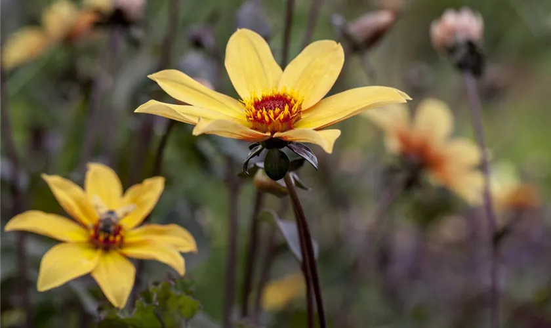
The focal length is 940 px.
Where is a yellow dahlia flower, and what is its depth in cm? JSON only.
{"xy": [269, 96], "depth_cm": 32.1}
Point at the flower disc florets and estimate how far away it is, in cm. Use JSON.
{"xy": [273, 110], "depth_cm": 30.8}
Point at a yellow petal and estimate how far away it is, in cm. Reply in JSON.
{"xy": [349, 105], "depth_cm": 29.7}
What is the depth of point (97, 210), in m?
0.348
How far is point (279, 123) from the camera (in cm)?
30.5
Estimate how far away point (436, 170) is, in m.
0.447
